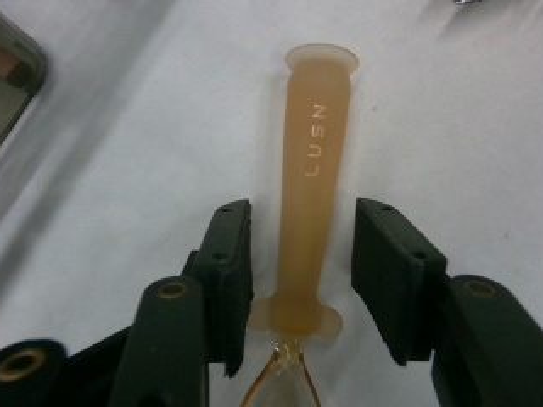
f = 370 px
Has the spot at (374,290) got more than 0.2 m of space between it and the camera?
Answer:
no
